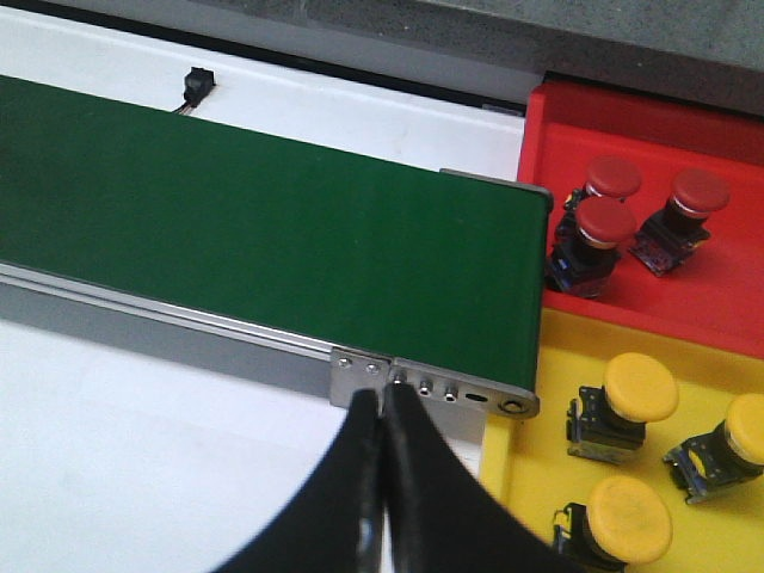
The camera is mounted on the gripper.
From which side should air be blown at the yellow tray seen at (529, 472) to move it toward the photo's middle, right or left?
Right

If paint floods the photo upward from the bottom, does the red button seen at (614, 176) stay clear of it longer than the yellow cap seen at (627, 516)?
Yes

